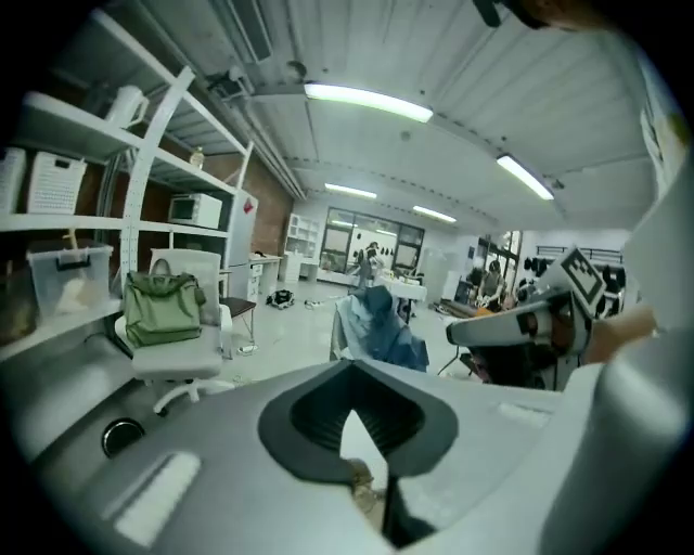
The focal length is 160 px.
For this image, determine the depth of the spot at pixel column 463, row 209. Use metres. 3.311 metres.
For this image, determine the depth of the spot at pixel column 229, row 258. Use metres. 1.454 metres.
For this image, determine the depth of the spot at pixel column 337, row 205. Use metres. 4.484 metres.
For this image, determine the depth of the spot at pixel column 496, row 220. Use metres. 3.364 metres.
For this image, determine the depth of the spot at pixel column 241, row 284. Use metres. 1.882 metres.
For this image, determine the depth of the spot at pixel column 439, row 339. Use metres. 2.346 metres.
